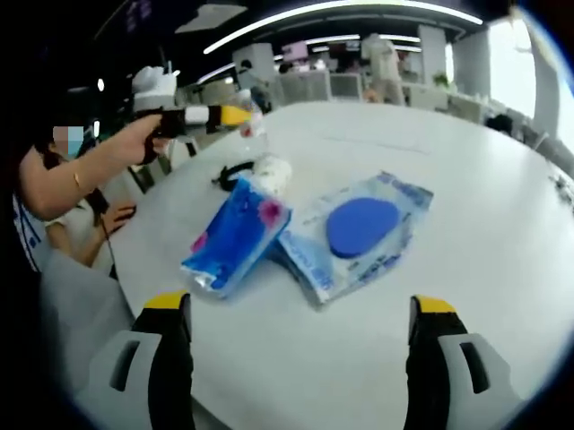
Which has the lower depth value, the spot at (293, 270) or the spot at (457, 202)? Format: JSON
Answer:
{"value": "spot at (293, 270)"}
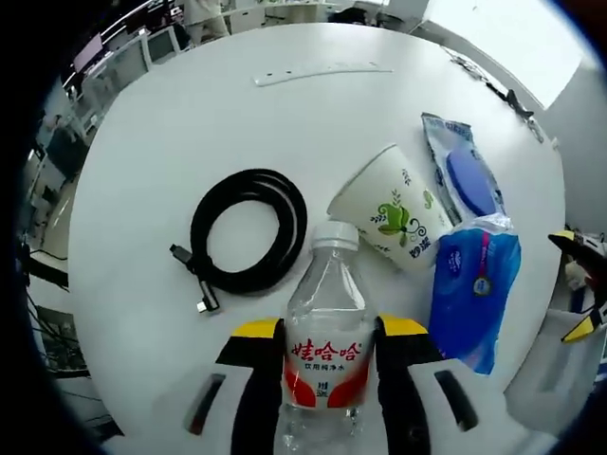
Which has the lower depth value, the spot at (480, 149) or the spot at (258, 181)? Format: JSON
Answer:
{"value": "spot at (258, 181)"}
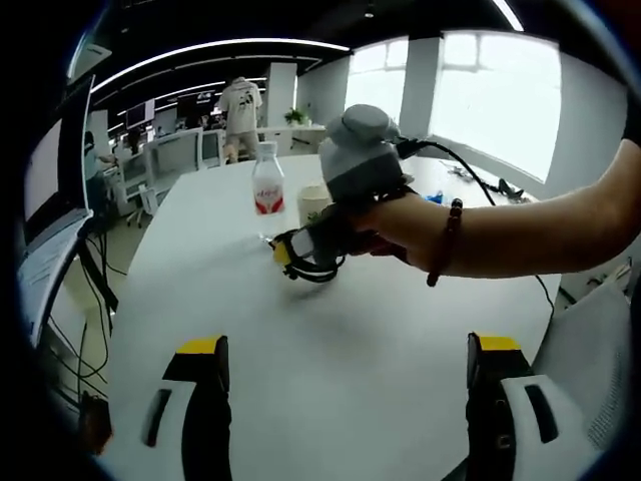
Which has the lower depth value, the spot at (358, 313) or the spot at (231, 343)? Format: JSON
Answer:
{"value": "spot at (231, 343)"}
